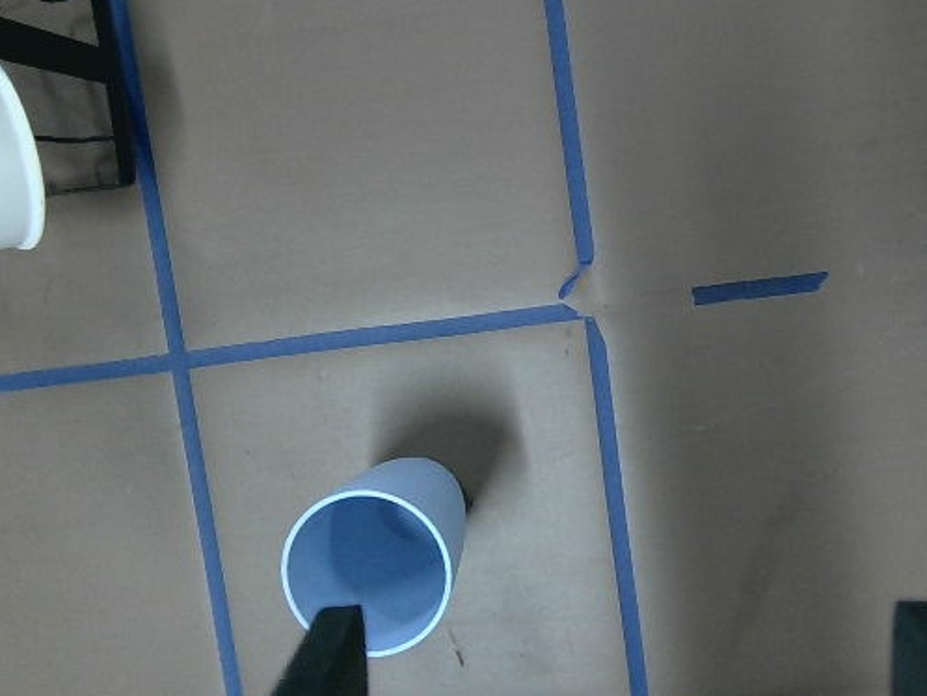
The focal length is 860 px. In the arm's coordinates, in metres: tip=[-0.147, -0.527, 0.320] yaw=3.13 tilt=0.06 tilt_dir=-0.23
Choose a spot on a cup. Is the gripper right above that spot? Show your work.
Cup: pixel (6, 188)
Spot straight below the gripper: (624, 352)
Gap right in the image ~ -0.270 m
Gap up in the image ~ 0.090 m
Image right, in the arm's axes = (cos(yaw), sin(yaw)) = (cos(3.13), sin(3.13)) = (-1.000, 0.012)
Image up, in the arm's axes = (-sin(yaw), cos(yaw)) = (-0.012, -1.000)
Move = gap right * image right + gap up * image up = -0.270 * (-1.000, 0.012) + 0.090 * (-0.012, -1.000) = (0.269, -0.093) m
Target = tip + move = (-0.147, -0.527) + (0.269, -0.093) = (0.122, -0.620) m
Distance to move = sqrt(0.269**2 + (-0.093)**2) = 0.285 m
Lined up (within 0.02 m)? 0.285 >= 0.02, so no
